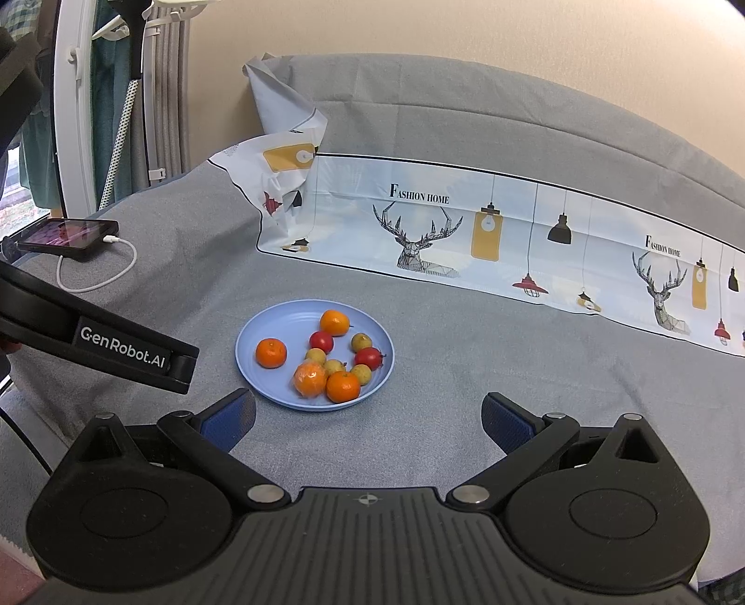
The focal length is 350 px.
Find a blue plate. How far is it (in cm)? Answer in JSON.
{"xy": [291, 322], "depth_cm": 47.2}
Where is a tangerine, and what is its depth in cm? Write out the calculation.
Location: (270, 352)
Opposite edges: (270, 338), (270, 368)
Apparent size = 368 - 338 = 30 px
True size: about 3.5 cm
Depth = focal length * true size / apparent size = 350 * 3.5 / 30 = 40.8 cm
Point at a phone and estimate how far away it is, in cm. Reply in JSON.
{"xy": [76, 238], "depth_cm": 28.8}
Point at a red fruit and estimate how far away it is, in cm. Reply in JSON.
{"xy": [321, 341], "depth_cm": 42.7}
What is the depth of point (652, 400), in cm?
39.3
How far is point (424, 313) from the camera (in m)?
0.538
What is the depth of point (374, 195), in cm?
71.0
